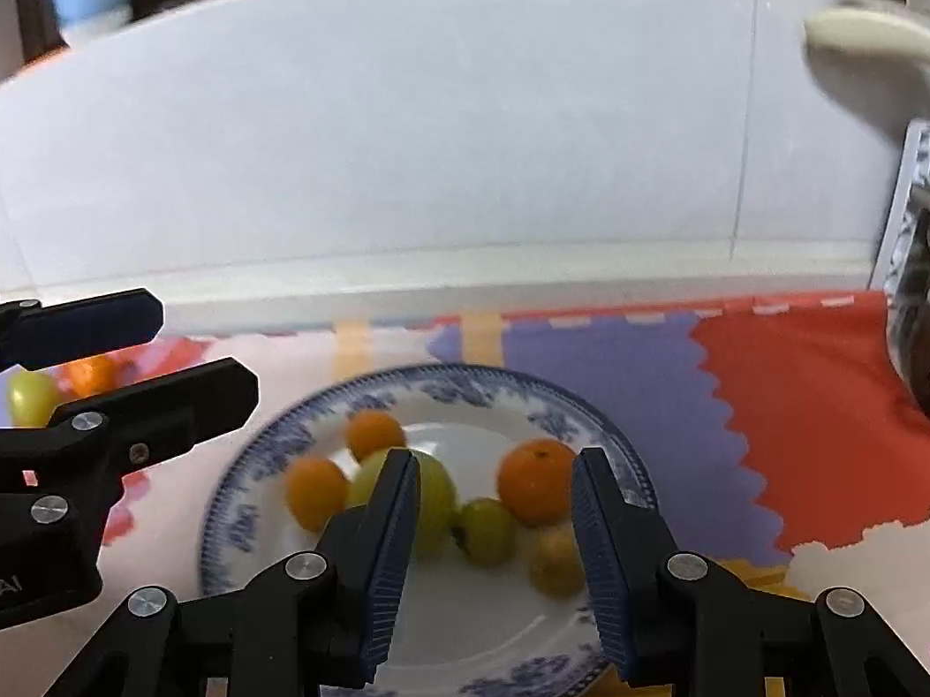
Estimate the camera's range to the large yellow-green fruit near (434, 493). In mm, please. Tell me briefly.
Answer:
The depth is 216 millimetres.
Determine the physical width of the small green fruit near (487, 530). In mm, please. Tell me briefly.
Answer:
The small green fruit near (487, 530): about 26 millimetres.
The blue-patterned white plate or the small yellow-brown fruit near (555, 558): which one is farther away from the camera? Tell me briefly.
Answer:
It's the small yellow-brown fruit.
